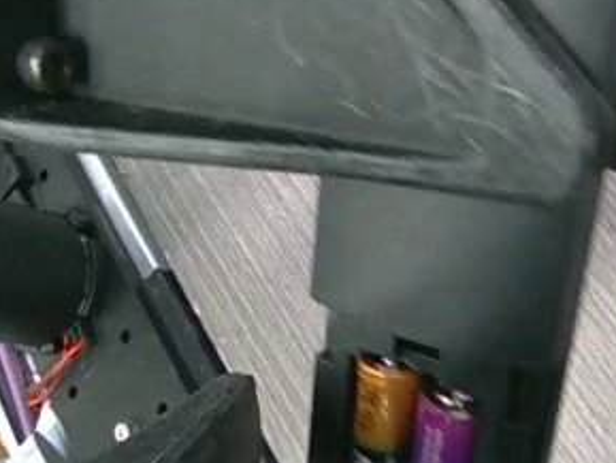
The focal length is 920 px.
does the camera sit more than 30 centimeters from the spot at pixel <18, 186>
yes
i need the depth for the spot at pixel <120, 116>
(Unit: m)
0.124
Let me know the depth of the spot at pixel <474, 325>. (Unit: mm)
119
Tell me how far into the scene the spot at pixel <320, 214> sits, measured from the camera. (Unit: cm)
13.0
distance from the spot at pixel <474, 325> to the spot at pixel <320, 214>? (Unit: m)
0.027
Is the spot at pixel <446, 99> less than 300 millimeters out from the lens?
yes
